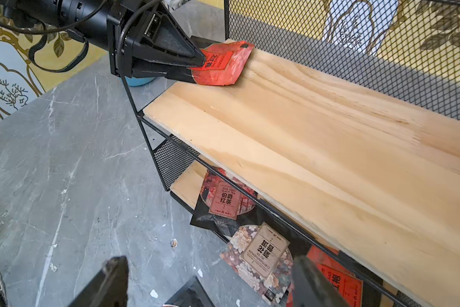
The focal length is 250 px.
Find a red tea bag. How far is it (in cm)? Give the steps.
Location: (227, 56)
Edges: (221, 43), (225, 84)
Span in the image = sqrt((225 - 221)^2 + (84 - 43)^2) = 41 px
Physical span: about 4.6 cm
Depth = focal length * physical span / span in the image = 250 * 4.6 / 41 = 28.0 cm
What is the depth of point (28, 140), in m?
0.50
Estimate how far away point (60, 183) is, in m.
0.43
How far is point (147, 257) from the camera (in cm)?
33.7
